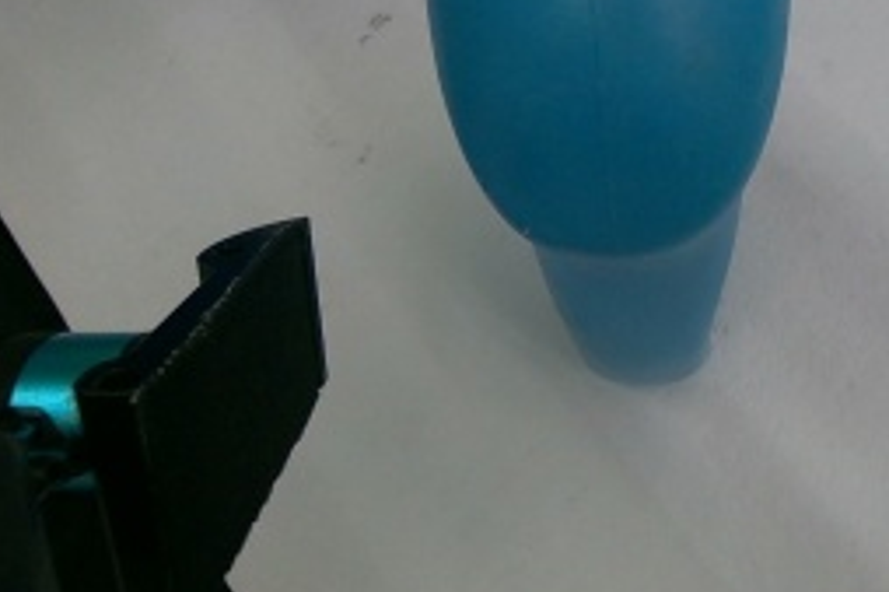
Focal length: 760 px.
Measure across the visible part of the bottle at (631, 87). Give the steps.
Physical span ~ 4.9 cm
Endpoints: (442, 87), (778, 87)
Span in the image = 778 - 442 = 336 px
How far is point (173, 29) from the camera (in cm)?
32.3
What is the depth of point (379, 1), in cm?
31.1
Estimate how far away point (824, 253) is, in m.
0.248
